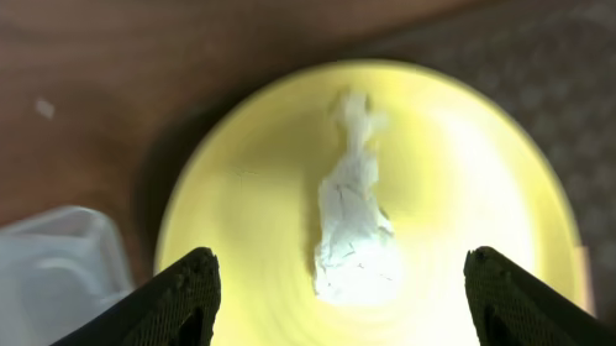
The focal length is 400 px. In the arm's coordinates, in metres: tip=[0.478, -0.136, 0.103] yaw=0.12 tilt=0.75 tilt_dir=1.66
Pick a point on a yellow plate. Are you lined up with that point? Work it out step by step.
Yellow plate: at (459, 176)
Spot straight below the gripper: (331, 258)
Gap right in the picture: about 0.063 m
Gap up in the picture: about 0.040 m
Picture right, in the arm's axes = (cos(yaw), sin(yaw)) = (cos(0.12), sin(0.12)) = (0.993, 0.120)
Picture up, in the arm's axes = (-sin(yaw), cos(yaw)) = (-0.120, 0.993)
Move = gap right * picture right + gap up * picture up = 0.063 * (0.993, 0.120) + 0.040 * (-0.120, 0.993) = (0.058, 0.047) m
Goal = tip + move = (0.478, -0.136) + (0.058, 0.047) = (0.536, -0.089) m
Length of the move = sqrt(0.058^2 + 0.047^2) = 0.075 m
Lined up (within 0.02 m)? 0.075 >= 0.02, so no
